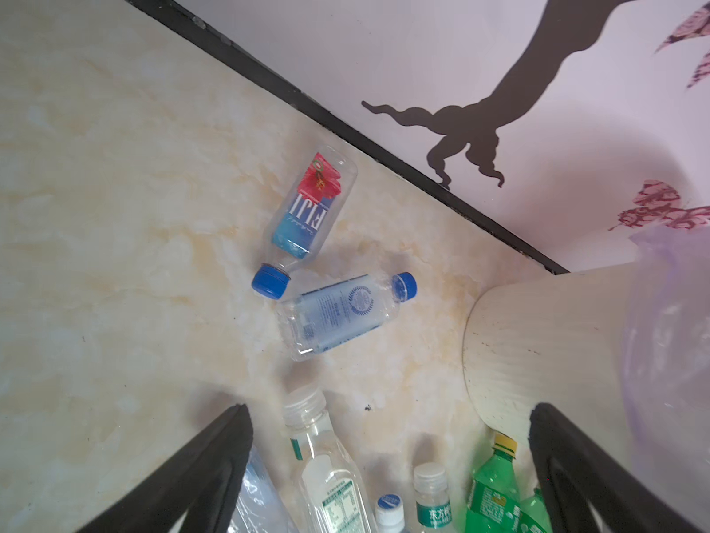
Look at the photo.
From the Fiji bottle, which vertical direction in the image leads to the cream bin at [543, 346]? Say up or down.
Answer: down
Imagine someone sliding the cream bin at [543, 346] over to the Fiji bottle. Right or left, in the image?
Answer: left
